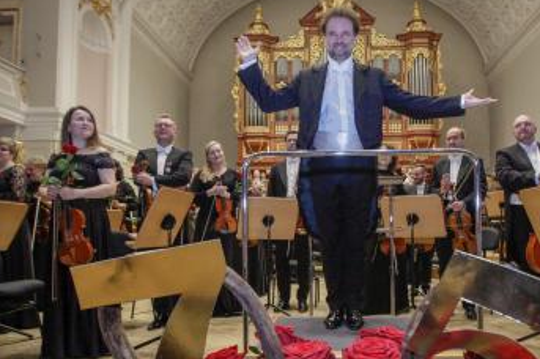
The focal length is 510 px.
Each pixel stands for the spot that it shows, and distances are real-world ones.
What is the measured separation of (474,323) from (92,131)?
10.4 ft

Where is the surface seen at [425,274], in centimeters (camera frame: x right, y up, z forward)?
(180, -110, 569)

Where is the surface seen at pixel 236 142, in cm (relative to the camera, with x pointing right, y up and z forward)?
(-84, 96, 1410)

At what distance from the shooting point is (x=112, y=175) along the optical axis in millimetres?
3362

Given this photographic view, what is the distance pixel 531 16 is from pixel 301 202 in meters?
10.2

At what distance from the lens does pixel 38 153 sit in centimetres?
873

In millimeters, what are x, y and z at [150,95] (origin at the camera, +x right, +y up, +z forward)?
(-2591, 1826, 11962)

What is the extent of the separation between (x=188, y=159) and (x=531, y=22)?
9.10 m

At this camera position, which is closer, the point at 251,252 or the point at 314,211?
the point at 314,211

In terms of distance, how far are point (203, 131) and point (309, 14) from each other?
13.7 ft

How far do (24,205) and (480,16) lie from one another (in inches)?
466

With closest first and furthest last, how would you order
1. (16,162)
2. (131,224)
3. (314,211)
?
(314,211) < (16,162) < (131,224)

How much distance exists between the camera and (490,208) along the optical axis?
597cm

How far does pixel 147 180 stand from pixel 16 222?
935 millimetres

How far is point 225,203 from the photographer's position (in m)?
4.57

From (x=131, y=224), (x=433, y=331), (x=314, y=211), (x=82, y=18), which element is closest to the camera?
(x=433, y=331)

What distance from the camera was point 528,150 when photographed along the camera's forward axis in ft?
13.0

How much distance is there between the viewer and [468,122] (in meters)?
13.2

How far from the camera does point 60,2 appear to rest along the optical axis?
8871 mm

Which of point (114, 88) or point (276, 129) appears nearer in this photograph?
point (114, 88)

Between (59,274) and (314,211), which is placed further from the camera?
(59,274)

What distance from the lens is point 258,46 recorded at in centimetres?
1289

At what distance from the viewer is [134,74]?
11.2 metres
